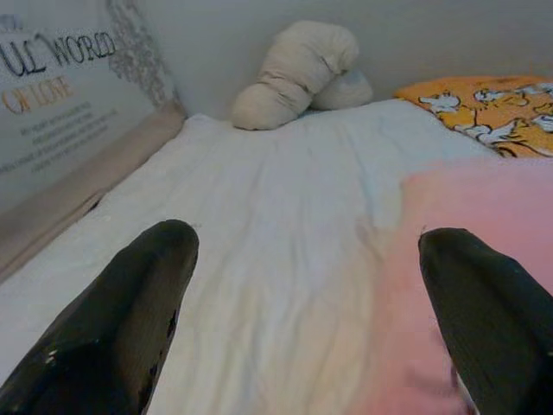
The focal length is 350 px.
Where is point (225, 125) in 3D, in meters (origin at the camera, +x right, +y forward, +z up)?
(-0.166, 1.080, 0.260)

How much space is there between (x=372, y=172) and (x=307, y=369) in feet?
1.402

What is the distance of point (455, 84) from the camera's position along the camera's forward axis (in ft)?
3.589

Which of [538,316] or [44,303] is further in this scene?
[44,303]

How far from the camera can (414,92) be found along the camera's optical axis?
1103 millimetres

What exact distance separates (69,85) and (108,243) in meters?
0.400

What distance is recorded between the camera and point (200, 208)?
0.615m

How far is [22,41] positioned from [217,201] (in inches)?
18.08

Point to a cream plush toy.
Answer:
[298,73]

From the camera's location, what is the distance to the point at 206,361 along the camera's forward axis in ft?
1.074

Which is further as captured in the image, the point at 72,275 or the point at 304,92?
the point at 304,92

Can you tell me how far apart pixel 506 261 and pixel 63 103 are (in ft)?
2.701

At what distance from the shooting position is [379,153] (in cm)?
73.2

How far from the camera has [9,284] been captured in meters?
0.491

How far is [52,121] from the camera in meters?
0.666

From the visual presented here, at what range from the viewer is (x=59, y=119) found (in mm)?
683

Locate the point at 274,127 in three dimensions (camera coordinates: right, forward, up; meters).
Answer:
(-0.016, 0.990, 0.233)

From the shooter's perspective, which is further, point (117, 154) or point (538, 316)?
point (117, 154)
